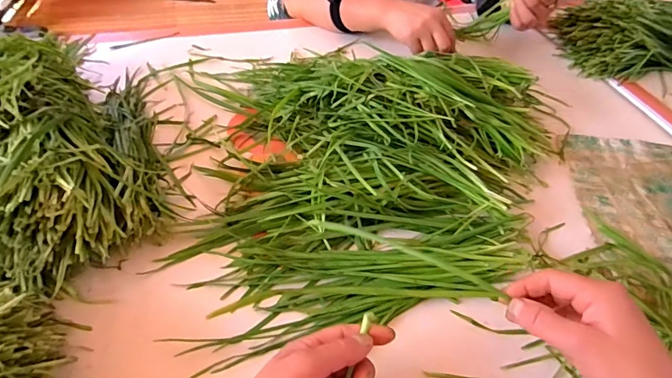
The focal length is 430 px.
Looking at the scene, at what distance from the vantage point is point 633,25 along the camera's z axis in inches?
27.17

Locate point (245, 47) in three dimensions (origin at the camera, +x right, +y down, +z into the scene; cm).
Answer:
(-15.2, -23.8, 72.6)

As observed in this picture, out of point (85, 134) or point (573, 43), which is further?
point (573, 43)

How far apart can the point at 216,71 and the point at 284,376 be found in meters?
0.518

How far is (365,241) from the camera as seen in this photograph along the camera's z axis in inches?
18.33

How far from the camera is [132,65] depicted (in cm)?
66.2

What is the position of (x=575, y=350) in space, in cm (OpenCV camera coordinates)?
(15.7, 10.6, 27.4)

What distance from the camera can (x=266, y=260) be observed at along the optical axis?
1.452 ft

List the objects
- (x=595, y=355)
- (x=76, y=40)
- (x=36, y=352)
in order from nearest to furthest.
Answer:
(x=595, y=355) < (x=36, y=352) < (x=76, y=40)

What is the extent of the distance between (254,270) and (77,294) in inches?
6.40

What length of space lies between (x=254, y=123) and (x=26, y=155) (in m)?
0.268

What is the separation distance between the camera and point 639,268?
45.5 centimetres

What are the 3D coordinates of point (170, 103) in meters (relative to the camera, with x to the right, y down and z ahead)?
(-0.234, -0.120, 0.610)

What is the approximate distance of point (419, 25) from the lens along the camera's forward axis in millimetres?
649

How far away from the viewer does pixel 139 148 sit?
1.671 ft

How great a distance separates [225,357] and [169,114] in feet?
1.180

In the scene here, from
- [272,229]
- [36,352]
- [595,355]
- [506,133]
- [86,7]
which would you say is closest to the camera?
[595,355]

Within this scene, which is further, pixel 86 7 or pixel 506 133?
pixel 86 7

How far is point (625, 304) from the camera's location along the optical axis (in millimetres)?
274

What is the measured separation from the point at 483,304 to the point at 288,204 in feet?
0.759

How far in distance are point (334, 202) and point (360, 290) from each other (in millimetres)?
102

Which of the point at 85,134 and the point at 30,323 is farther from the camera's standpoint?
the point at 85,134

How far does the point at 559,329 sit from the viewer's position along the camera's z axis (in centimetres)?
28.1
